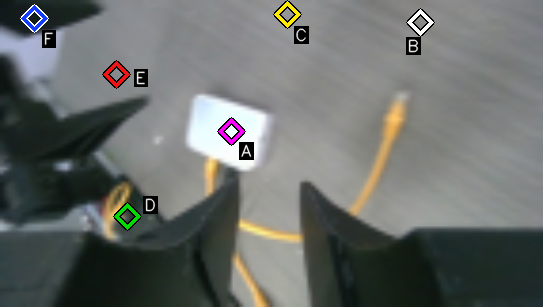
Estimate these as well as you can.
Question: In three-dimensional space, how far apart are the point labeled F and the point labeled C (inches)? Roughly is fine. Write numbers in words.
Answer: Nine inches.

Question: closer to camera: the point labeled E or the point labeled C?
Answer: The point labeled C.

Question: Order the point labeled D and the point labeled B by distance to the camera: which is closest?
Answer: The point labeled B.

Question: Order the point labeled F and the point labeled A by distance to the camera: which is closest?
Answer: The point labeled F.

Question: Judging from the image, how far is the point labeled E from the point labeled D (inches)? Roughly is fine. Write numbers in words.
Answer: Nine inches.

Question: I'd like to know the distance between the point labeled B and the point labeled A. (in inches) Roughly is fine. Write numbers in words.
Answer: Eight inches.

